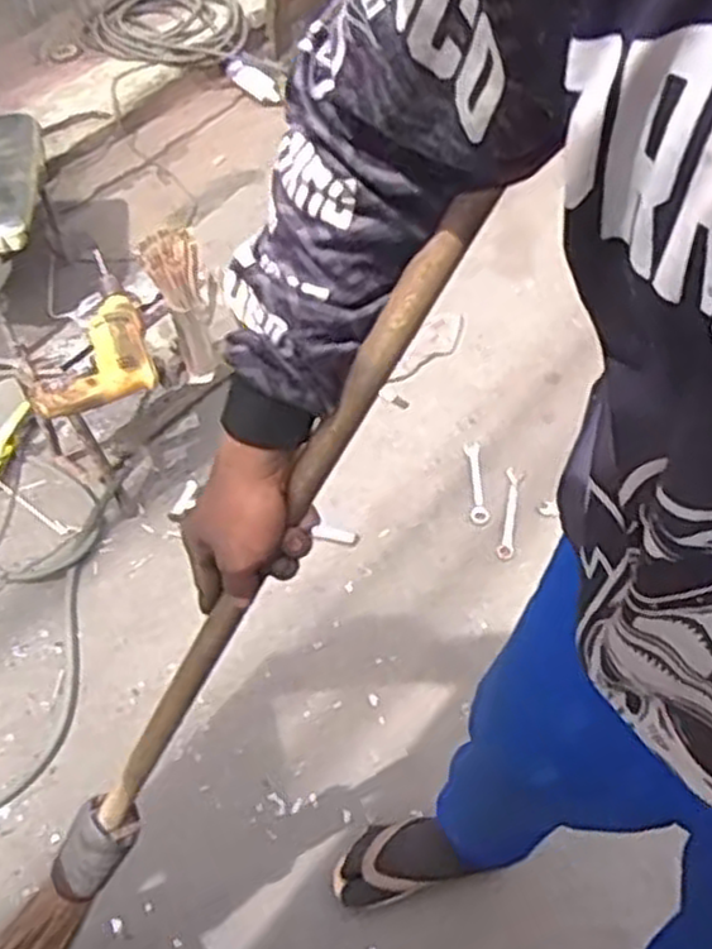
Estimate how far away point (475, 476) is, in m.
1.623
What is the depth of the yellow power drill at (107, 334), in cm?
148.4
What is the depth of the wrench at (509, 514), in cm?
157.4
